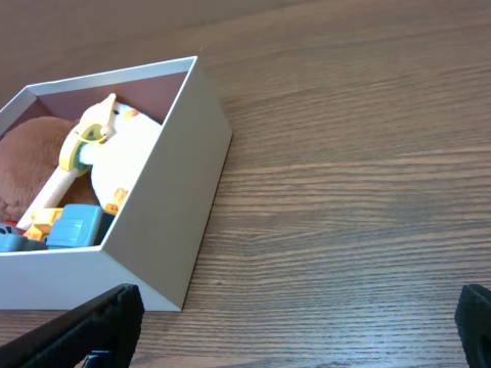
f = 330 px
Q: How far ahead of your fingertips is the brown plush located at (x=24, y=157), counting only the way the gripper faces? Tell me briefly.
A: 180 millimetres or so.
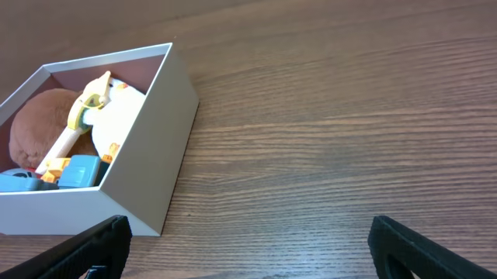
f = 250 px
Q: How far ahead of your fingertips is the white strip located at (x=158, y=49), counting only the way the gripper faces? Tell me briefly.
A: 246 millimetres or so.
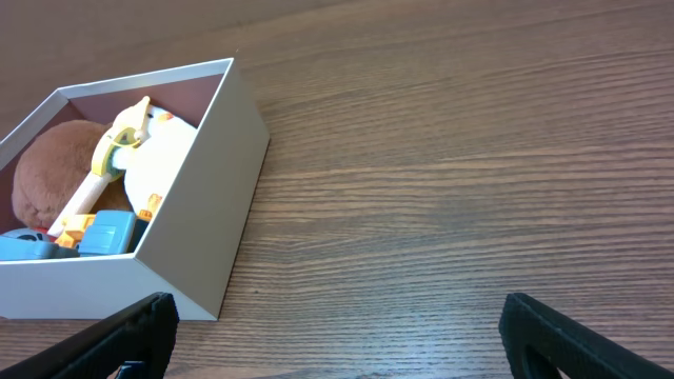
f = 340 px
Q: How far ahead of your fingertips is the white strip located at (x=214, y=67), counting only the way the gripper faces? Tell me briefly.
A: 246 millimetres or so.
